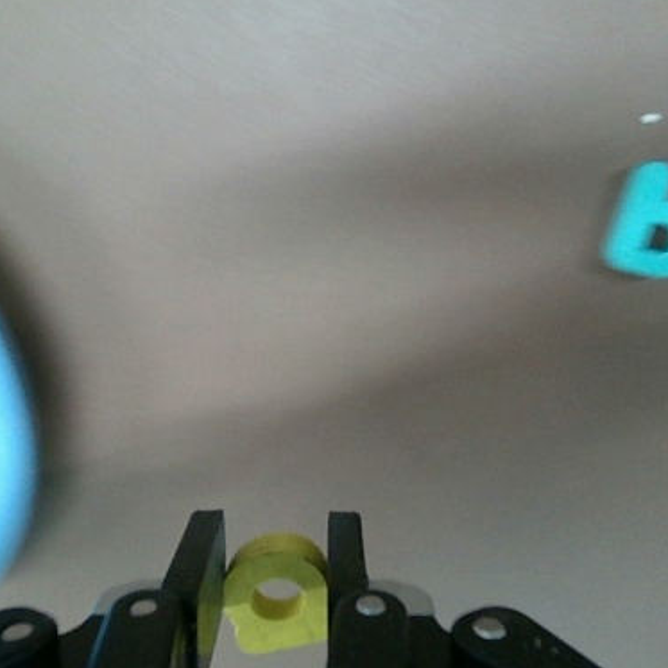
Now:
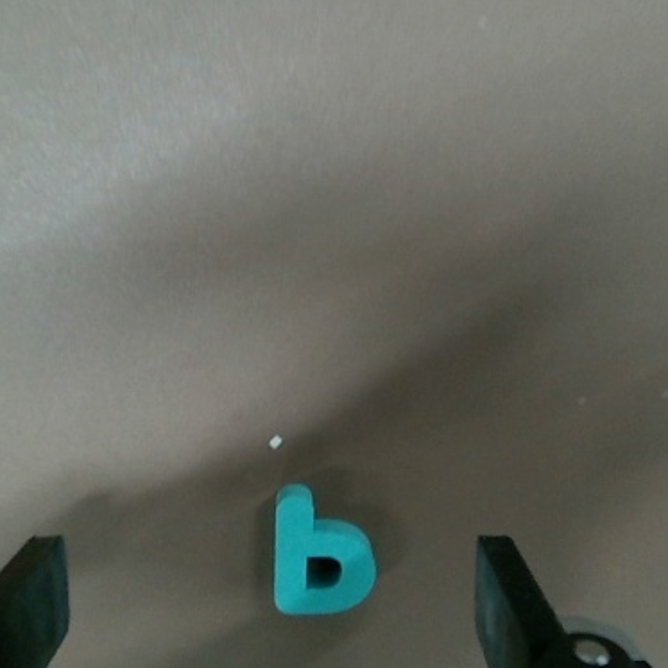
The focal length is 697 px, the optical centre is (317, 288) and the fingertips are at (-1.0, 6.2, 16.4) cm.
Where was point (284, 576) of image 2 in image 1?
[628, 232]
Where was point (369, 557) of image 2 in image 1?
out of view
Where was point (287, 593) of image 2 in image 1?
[626, 248]
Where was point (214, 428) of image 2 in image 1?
[588, 104]
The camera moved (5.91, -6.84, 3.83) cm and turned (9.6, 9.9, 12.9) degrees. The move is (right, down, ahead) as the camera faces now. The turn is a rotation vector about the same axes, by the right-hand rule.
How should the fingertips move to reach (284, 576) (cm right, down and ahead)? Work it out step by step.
In image 1: (628, 232)
Lens distortion: small
With the camera's turn undone = (628, 232) rotated by (-9.6, -9.9, -12.9) degrees = (486, 297)
Disparity in y = 297 - 576 = -279 px
Pixels from centre = 297 - 288 = 9 px
Depth = (focal length * move down - pixels from centre * move ahead) / disparity = (697 * (-6.84) - 9 * 3.83) / (-279) = (-4767.48 - 34.47) / (-279) = -4801.95 / (-279) = 17.2 cm
Right of the camera = (x - centre x) * depth / focal length = (284 - 317) * 17.2 / 697 = -0.8 cm
Down from the camera = (y - centre y) * depth / focal length = (576 - 288) * 17.2 / 697 = 7.1 cm
From the fingertips = (right, down, depth) - fingertips = (-0.8, 7.1, 17.2) - (-1.0, 6.2, 16.4) = (0.2, 0.9, 0.8) cm
Between the fingers? maybe
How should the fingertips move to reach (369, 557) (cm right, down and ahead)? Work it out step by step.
In image 1: out of view, so can't triangulate
Depth ~ 17.4 cm
Right of the camera = (x - centre x) * depth / focal length = (369 - 317) * 17.4 / 697 = 1.3 cm
Down from the camera = (y - centre y) * depth / focal length = (557 - 288) * 17.4 / 697 = 6.7 cm
From the fingertips = (right, down, depth) - fingertips = (1.3, 6.7, 17.4) - (-1.0, 6.2, 16.4) = (2.3, 0.5, 1.0) cm
Between the fingers? maybe
